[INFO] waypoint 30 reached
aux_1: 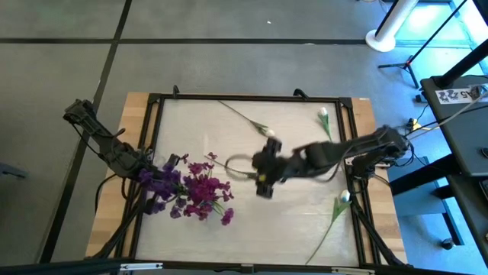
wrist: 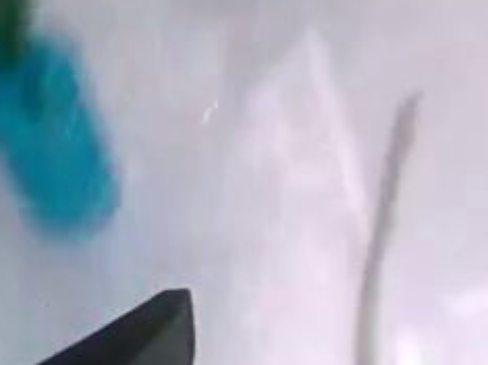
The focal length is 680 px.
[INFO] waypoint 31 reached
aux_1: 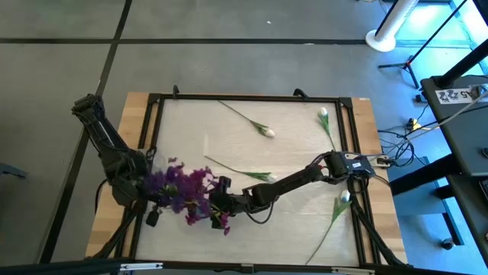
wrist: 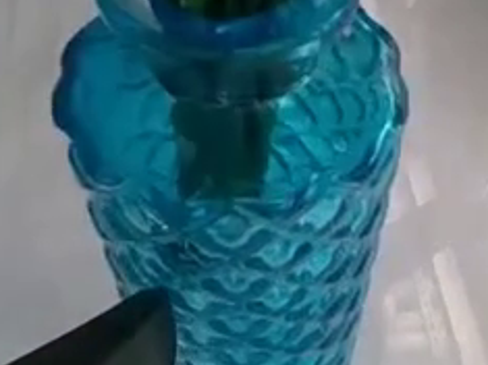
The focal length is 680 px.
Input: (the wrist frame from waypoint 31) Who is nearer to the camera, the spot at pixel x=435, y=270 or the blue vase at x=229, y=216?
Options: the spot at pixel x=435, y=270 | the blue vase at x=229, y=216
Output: the blue vase at x=229, y=216
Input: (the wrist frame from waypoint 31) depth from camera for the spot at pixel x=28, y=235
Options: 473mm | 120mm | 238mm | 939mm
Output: 238mm
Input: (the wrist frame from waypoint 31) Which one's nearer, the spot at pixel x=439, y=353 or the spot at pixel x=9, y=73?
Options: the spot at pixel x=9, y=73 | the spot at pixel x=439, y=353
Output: the spot at pixel x=439, y=353
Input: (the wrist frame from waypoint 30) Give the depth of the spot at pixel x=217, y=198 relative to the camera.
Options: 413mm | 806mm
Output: 413mm
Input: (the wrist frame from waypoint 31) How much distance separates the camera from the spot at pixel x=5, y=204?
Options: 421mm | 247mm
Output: 247mm
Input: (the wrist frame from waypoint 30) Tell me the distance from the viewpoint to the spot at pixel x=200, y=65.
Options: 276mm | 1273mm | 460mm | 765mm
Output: 460mm
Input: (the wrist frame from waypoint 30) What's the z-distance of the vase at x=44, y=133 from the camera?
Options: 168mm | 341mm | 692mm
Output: 341mm
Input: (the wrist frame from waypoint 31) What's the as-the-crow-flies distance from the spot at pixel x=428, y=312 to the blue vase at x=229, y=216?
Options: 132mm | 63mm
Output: 132mm
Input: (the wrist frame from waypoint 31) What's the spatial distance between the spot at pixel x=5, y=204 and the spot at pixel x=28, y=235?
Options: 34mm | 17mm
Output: 17mm
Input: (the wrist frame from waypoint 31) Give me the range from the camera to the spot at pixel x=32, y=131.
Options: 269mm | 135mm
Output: 269mm
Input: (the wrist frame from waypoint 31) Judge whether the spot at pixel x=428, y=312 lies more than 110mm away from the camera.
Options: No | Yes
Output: Yes
